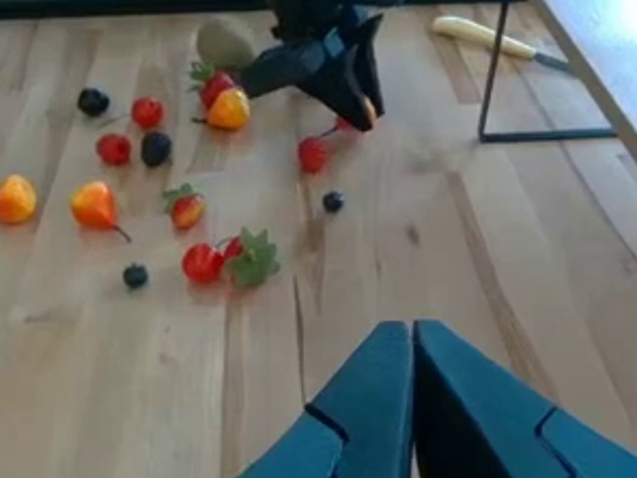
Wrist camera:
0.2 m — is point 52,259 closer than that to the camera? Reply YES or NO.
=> NO
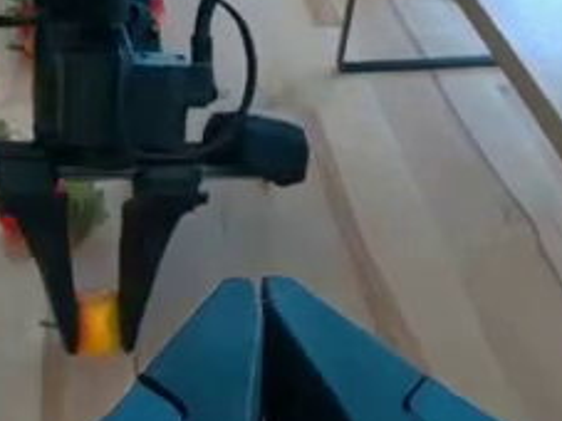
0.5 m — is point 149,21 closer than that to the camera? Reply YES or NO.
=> YES
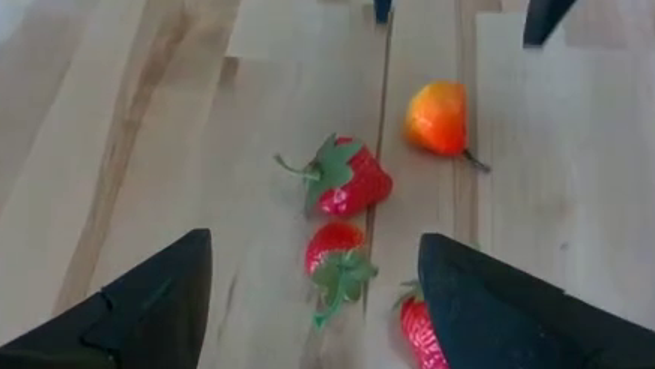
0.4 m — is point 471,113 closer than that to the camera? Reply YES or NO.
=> YES
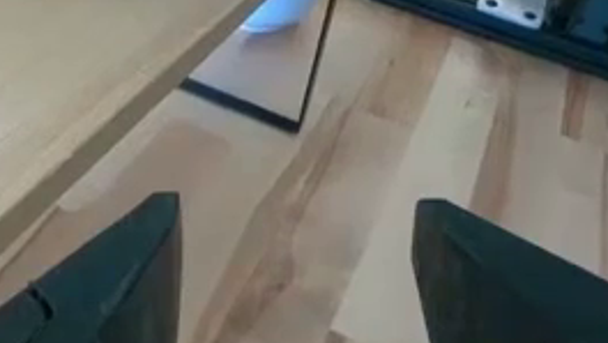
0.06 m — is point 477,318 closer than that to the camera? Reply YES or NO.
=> NO
